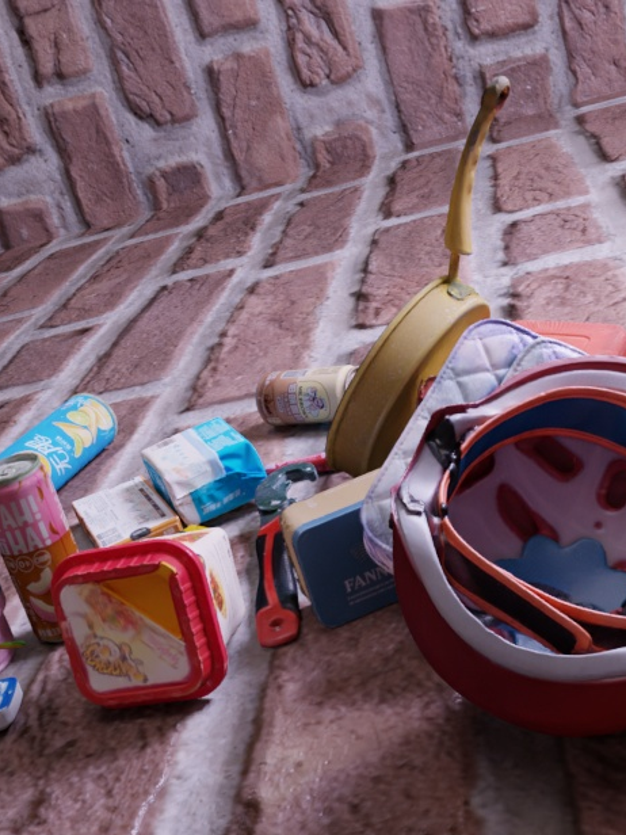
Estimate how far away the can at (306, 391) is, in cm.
130.6
